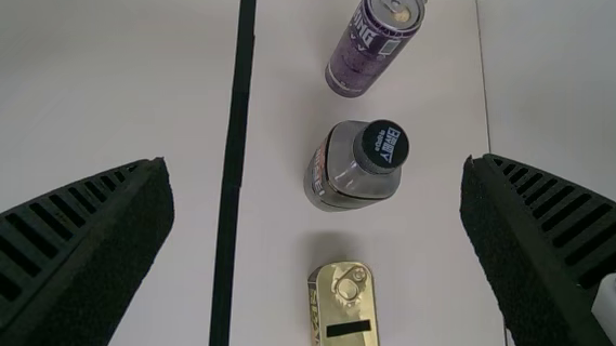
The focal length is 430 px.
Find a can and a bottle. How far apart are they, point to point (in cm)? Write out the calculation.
Can: pixel (388, 16), depth ~ 36.9 cm
Bottle: pixel (354, 168), depth ~ 33.6 cm
Gap in the image plane ~ 13.3 cm
Depth gap = 36.9 - 33.6 = 3.3 cm
Straight-line distance = sqrt(gap in the image plane**2 + depth gap**2) = sqrt(13.3**2 + 3.3**2) = 13.7 cm
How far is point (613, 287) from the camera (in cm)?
6.2
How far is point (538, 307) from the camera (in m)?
0.07
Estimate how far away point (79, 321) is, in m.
0.07
